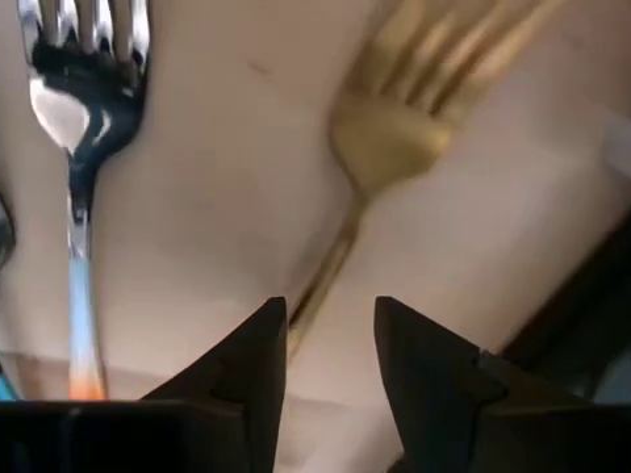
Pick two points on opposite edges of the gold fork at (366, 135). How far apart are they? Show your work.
True size ≈ 2.3 cm
Edges: (334, 111), (418, 174)
Size in pixels = √((418 − 334)² + (174 − 111)²) = 105 px
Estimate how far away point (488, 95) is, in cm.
8.6
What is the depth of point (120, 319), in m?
0.113
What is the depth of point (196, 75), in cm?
7.9
